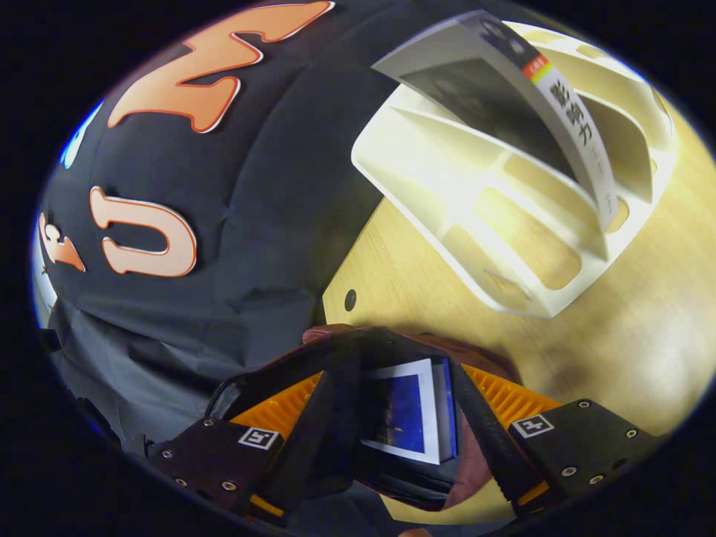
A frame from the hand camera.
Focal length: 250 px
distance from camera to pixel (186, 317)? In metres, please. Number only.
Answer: 0.556
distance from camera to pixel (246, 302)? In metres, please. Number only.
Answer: 0.600
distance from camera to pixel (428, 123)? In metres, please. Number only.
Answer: 0.218
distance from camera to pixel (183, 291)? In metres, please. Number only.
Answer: 0.517
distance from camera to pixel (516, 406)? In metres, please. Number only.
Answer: 0.073
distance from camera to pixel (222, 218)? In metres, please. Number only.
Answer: 0.408
